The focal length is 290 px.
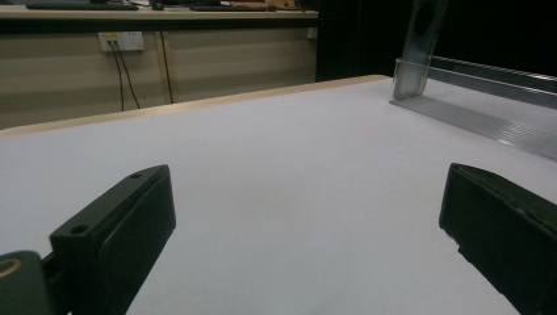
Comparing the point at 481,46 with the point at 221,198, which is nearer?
the point at 221,198

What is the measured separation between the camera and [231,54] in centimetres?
157.3

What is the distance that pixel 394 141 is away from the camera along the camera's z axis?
36.5cm

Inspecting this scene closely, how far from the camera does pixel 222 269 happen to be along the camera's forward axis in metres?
0.186

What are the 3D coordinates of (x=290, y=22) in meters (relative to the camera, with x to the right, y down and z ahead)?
(0.056, -0.628, 1.322)

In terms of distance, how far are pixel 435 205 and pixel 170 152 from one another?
0.272m

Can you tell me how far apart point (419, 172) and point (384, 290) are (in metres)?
0.163

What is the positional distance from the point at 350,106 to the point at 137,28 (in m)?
0.994

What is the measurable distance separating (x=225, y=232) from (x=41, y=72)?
1365 millimetres

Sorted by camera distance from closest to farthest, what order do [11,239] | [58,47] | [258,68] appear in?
[11,239], [58,47], [258,68]

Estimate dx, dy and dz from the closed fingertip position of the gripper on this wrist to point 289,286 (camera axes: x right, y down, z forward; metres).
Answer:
(-0.003, 0.073, 0.063)

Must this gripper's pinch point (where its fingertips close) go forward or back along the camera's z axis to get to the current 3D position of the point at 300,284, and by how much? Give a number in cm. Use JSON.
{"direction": "forward", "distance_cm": 6.5}

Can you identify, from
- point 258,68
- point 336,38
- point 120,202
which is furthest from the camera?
point 258,68

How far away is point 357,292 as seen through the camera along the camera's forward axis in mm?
175

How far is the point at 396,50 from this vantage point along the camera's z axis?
1.335 meters

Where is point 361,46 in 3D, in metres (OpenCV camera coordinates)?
(0.441, -0.591, 1.509)

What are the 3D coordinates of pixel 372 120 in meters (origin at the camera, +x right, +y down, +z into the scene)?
(0.139, -0.056, 0.425)

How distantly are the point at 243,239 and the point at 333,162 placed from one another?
0.144 meters

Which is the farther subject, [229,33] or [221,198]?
[229,33]

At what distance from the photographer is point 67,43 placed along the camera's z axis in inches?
45.08

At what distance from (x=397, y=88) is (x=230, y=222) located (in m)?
0.389

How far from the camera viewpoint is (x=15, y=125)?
3.836 feet

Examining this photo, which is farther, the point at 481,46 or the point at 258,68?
the point at 258,68

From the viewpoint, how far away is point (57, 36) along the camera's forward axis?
1118 millimetres

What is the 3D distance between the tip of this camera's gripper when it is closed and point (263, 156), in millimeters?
205

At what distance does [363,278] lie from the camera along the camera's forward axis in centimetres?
18.4

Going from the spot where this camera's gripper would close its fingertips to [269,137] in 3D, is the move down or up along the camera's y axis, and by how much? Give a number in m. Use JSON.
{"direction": "up", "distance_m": 0.034}
